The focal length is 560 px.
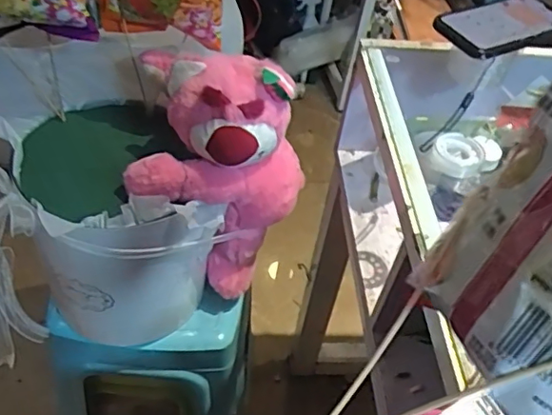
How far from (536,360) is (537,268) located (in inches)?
1.39

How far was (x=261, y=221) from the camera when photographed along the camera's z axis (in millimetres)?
688

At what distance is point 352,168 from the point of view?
780 mm

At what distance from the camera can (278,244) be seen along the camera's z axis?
1.395 m

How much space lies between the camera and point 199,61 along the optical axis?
1.915ft

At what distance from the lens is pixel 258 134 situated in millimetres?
580

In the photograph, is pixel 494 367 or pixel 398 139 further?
pixel 398 139

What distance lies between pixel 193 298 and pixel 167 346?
0.078 m

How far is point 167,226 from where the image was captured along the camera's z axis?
1.978 feet

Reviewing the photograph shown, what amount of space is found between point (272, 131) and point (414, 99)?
0.258 metres

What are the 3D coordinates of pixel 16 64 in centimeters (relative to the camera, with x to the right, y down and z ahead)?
(-31.7, -17.5, 68.4)

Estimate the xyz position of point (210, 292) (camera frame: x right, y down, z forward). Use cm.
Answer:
(-9.4, 12.3, 80.4)

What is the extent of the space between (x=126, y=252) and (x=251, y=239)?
0.171m

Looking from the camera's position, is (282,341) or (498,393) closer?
(498,393)

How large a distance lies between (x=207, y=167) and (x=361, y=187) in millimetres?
245

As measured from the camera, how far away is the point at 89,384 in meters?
0.866

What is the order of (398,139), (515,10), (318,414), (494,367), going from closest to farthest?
(494,367) < (398,139) < (515,10) < (318,414)

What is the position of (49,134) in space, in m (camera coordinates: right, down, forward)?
(-0.276, -0.089, 0.681)

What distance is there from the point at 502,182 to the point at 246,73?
1.300ft

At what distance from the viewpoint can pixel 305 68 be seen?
70.41 inches

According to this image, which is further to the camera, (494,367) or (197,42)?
(197,42)

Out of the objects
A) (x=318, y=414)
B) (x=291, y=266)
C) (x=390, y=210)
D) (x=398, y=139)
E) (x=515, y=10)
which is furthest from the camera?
(x=291, y=266)

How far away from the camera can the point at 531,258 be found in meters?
0.203
